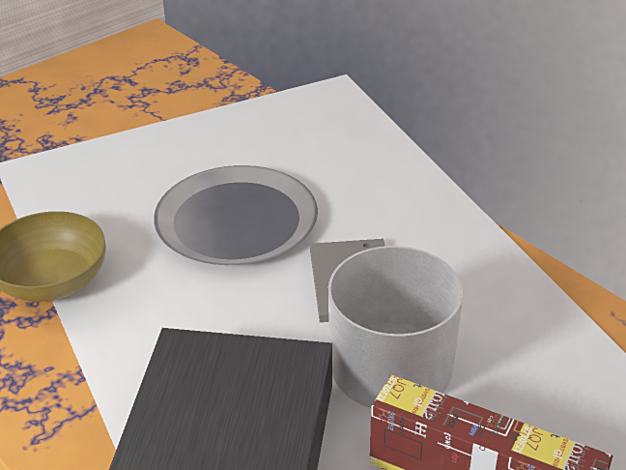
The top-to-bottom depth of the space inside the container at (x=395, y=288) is 8.2 centimeters.
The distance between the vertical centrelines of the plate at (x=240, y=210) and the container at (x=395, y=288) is 24.0 centimeters.
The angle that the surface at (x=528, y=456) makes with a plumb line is 90°.
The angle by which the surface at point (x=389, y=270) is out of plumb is 1°.
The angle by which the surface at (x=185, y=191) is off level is 28°.
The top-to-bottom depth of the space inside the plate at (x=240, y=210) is 0.8 centimeters.
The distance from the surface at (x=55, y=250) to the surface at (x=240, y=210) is 17.9 centimeters.
